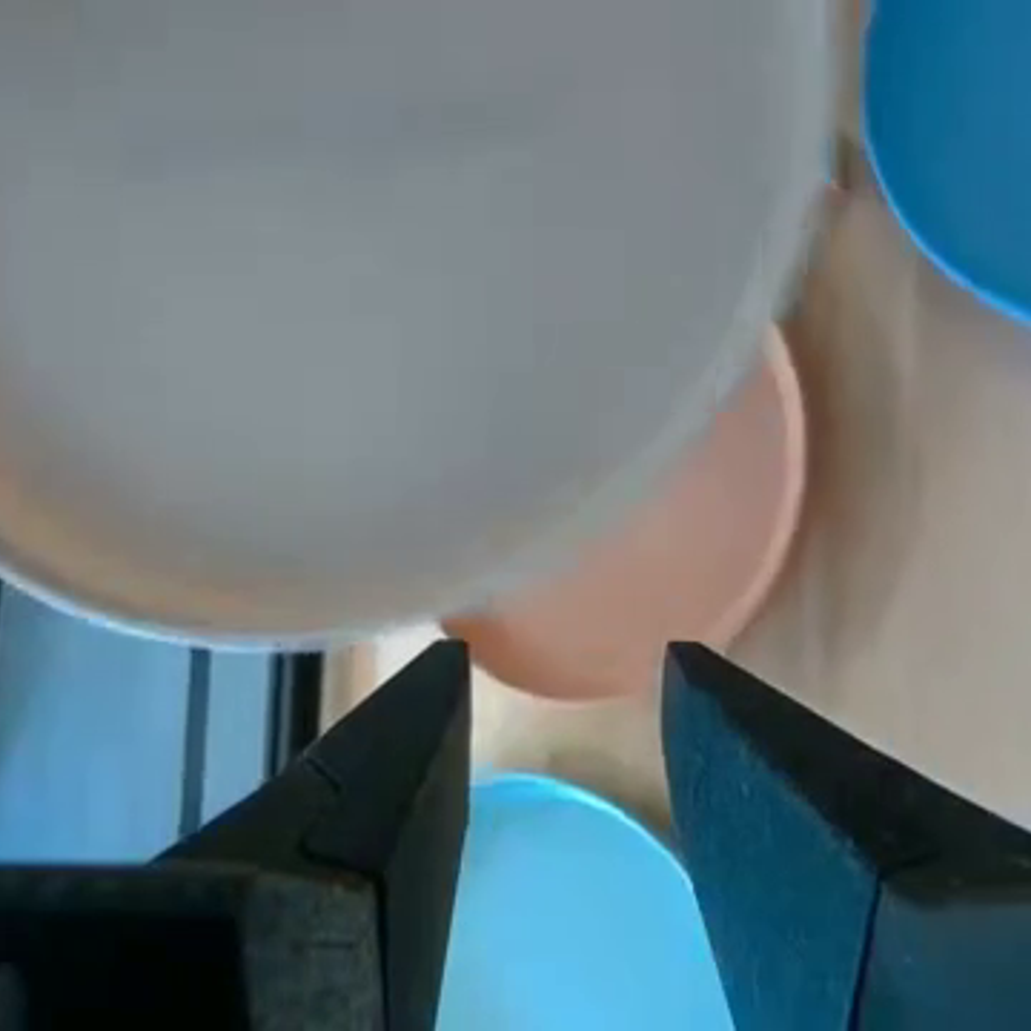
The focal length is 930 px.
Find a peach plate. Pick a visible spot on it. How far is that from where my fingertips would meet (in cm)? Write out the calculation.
Where the fingertips would meet: pixel (579, 685), depth ≈ 11.0 cm
Peach plate: pixel (683, 545), depth ≈ 35.1 cm
Forward = object depth - fingertip depth = 35.1 - 11.0 = 24.1 cm
Right of the fingertips ≈ 6.2 cm
Down from the fingertips ≈ -1.1 cm
Distance = sqrt(forward^2 + right^2 + down^2) = sqrt(24.1^2 + 6.2^2 + (-1.1)^2) = 24.9 cm
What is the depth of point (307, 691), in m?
0.466
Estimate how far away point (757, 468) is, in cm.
33.4
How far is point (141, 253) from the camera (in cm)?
19.2
